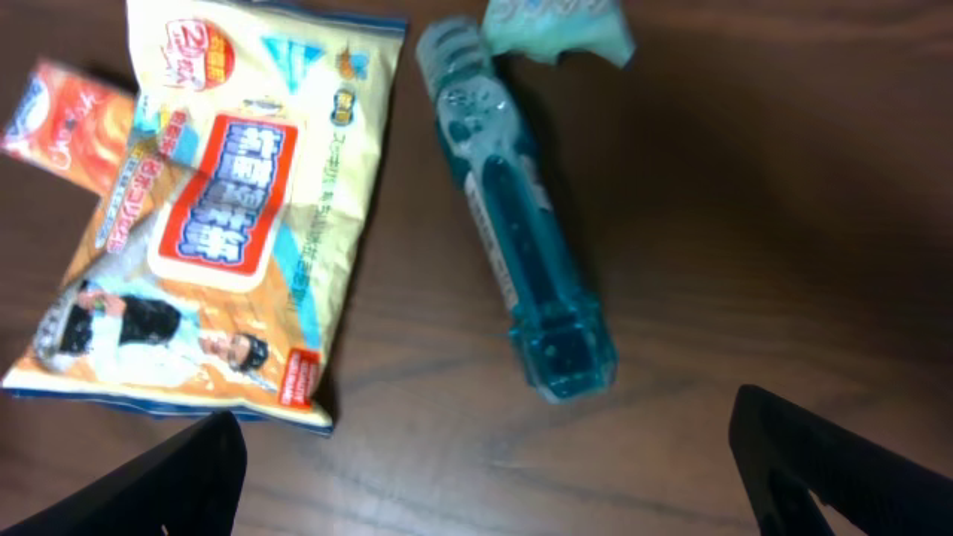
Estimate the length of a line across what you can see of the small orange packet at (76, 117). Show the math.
Actual size ≈ 5.3 cm
Endpoints: (52, 172), (93, 80)
Size in the image = √((93 - 52)² + (172 - 80)²) = 101 px
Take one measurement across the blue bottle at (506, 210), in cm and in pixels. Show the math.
Actual size ≈ 3.0 cm
Endpoints: (475, 222), (547, 196)
Size in the image = √((547 - 475)² + (222 - 196)²) = 77 px
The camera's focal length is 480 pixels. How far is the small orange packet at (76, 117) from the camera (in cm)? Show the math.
Distance from the camera = focal length · actual size / size in the image = 480 · 5.3 / 101 = 25.2 cm
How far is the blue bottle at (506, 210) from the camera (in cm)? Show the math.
Distance from the camera = focal length · actual size / size in the image = 480 · 3.0 / 77 = 18.7 cm
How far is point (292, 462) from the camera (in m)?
0.239
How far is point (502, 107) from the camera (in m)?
0.195
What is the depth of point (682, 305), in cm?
24.1
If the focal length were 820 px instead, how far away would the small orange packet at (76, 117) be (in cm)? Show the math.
Distance from the camera = focal length · actual size / size in the image = 820 · 5.3 / 101 = 43.0 cm
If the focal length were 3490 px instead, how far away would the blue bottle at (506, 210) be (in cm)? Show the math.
Distance from the camera = focal length · actual size / size in the image = 3490 · 3.0 / 77 = 136.0 cm
